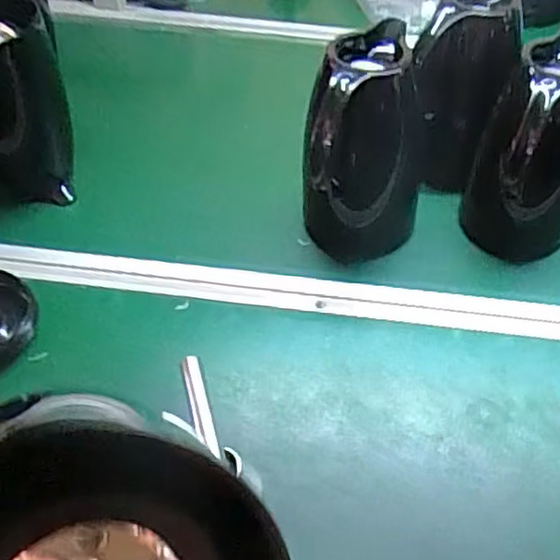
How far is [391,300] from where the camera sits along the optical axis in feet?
2.157

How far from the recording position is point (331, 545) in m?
0.494

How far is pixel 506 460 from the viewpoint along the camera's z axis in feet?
1.730

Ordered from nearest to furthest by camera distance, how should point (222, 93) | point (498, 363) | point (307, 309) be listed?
point (498, 363) → point (307, 309) → point (222, 93)

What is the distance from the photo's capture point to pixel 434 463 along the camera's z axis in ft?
1.740

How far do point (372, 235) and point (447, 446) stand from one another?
0.287 m

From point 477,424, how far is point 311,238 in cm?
29.9

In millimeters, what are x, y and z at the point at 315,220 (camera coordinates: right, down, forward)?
(46, -62, 745)

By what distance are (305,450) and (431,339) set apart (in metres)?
0.178

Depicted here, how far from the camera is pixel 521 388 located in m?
0.577

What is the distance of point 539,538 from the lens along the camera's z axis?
18.81 inches

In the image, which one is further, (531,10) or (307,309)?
(531,10)

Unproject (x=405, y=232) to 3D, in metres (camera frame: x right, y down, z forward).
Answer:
(0.151, -0.050, 0.745)

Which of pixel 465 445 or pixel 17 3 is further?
pixel 17 3

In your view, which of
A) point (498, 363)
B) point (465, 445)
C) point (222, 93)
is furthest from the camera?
point (222, 93)

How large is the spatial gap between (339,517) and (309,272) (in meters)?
0.273

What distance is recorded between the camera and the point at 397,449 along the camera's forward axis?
54.2cm

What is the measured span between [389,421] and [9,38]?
521mm

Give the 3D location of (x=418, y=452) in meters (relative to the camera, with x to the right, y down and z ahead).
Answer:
(0.125, 0.154, 0.538)

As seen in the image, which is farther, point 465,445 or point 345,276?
point 345,276

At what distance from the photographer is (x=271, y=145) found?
909mm

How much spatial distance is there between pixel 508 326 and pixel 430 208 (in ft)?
0.630

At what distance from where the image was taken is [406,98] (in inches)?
28.99
